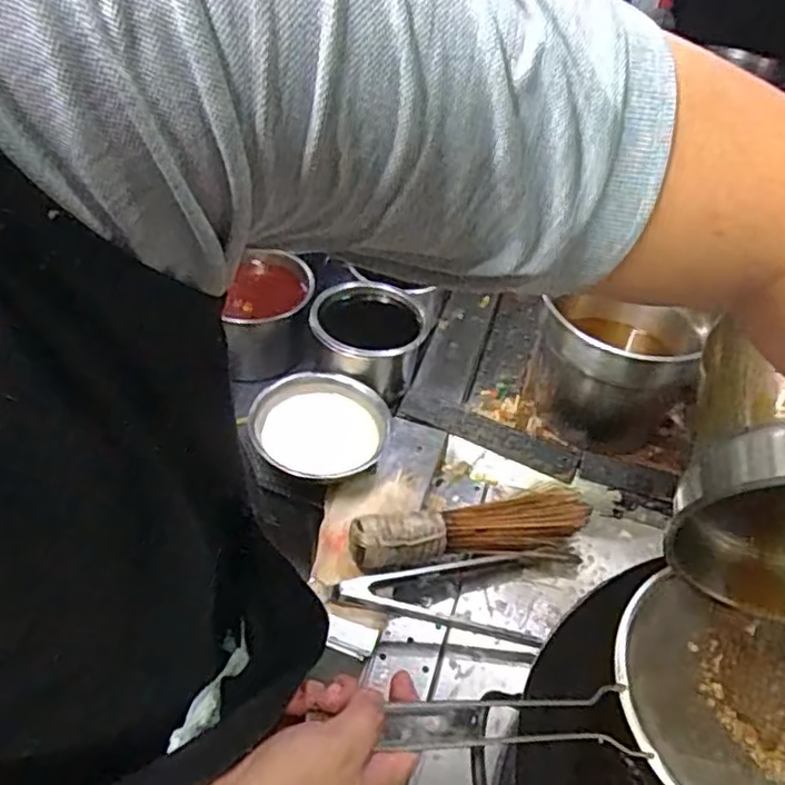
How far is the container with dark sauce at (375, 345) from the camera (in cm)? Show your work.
Endpoints: (311, 306), (417, 363)
Actual size ≈ 16.5 cm
Size in pixels = √((417 − 311)² + (363 − 306)²) = 120 px
Focal length ≈ 700 px
Depth = focal length × actual size ÷ size in pixels = 700 × 16.5 ÷ 120 = 96.2 cm
